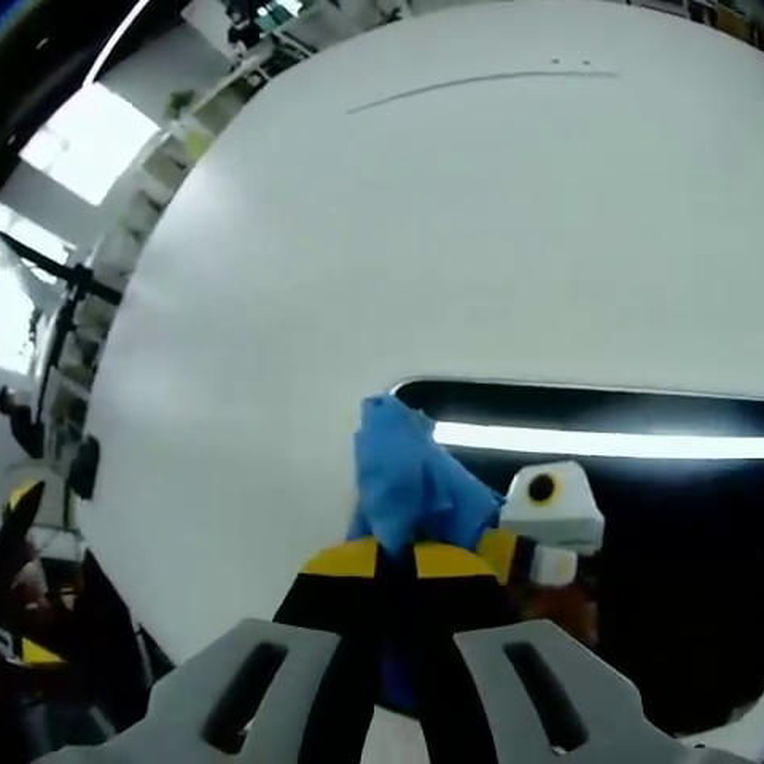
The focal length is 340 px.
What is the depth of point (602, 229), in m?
0.128
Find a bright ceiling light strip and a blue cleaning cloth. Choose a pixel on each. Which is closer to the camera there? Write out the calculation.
Bright ceiling light strip: pixel (451, 433), depth ≈ 13.5 cm
Blue cleaning cloth: pixel (419, 494), depth ≈ 10.3 cm
Comparison: 10.3 < 13.5
Closer to the camera: blue cleaning cloth
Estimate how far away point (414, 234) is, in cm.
18.0
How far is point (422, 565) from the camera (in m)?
0.085
